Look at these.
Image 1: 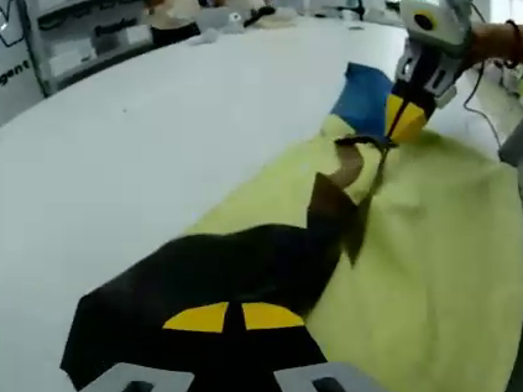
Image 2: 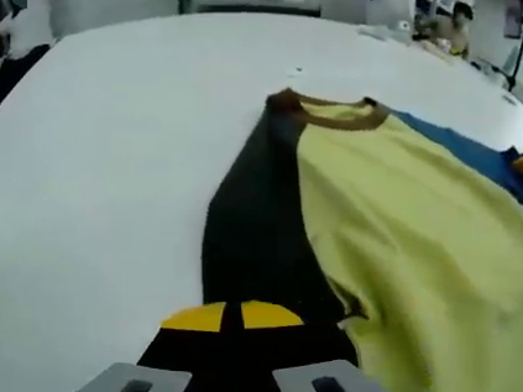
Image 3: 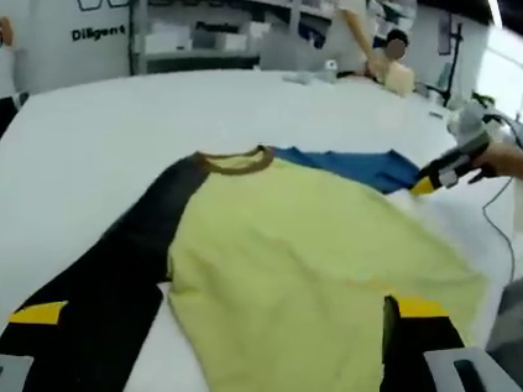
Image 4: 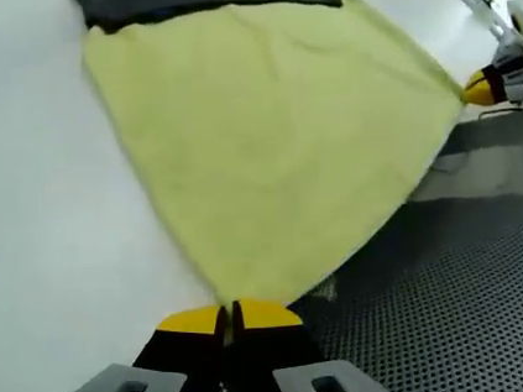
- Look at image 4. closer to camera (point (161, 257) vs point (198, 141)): point (161, 257)
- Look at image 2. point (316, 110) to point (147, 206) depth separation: 9.9 cm
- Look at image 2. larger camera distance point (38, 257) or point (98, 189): point (98, 189)
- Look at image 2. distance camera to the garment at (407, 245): 15.6 cm
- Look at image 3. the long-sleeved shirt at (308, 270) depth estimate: 26.1 cm
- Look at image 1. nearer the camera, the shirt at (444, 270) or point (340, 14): the shirt at (444, 270)
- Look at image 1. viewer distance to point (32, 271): 16.3 cm
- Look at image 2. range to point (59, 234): 13.5 cm
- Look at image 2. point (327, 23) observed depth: 81.9 cm
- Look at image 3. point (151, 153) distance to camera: 40.3 cm
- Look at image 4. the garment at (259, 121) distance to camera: 16.3 cm
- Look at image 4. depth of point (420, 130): 21.3 cm
